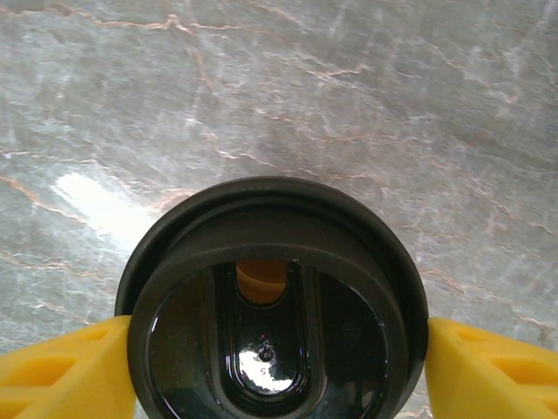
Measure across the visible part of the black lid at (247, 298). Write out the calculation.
Real size: about 8.4 cm
Edge pixels: (117, 298), (425, 298)
Size in the image = 425 - 117 = 308 px
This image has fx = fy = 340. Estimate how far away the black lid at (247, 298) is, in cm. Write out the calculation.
Distance from the camera = focal length * real size / size in the image = 340 * 8.4 / 308 = 9.3 cm
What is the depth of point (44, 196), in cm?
19.9
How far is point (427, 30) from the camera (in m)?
0.185
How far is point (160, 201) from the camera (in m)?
0.201
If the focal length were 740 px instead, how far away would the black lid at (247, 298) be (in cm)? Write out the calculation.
Distance from the camera = focal length * real size / size in the image = 740 * 8.4 / 308 = 20.2 cm
